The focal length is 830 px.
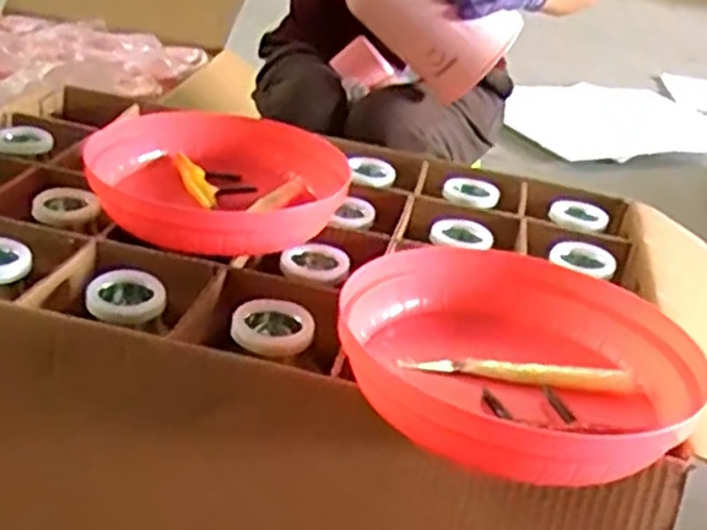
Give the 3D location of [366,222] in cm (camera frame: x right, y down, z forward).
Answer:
(1.2, -4.1, 81.4)

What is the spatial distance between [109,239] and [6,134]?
250 mm

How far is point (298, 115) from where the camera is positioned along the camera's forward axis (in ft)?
3.455

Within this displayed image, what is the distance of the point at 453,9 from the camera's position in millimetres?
989

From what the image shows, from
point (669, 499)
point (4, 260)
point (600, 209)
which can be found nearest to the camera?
point (669, 499)

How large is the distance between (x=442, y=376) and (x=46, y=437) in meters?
0.332

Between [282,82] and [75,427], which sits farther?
[282,82]

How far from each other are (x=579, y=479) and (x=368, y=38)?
0.819 meters

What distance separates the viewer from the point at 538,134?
2.166m

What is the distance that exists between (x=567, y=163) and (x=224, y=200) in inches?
61.00

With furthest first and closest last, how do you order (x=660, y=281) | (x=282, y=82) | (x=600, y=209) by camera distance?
1. (x=282, y=82)
2. (x=600, y=209)
3. (x=660, y=281)

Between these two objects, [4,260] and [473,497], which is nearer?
[473,497]

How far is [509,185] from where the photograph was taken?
0.910 meters

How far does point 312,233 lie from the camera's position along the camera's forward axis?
71.2cm

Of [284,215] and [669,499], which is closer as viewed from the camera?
[669,499]

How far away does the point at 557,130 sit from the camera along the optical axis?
7.338 feet

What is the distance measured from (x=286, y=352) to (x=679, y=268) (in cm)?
39.9

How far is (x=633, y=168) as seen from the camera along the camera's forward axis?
2.169 metres

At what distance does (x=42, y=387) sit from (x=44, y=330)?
6.8 centimetres

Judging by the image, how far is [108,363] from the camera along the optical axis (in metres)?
0.597

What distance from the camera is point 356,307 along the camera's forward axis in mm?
587

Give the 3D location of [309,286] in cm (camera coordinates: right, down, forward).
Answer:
(-3.5, 1.7, 66.6)

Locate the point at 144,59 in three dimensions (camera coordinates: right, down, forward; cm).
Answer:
(-39.7, -39.1, 156.2)
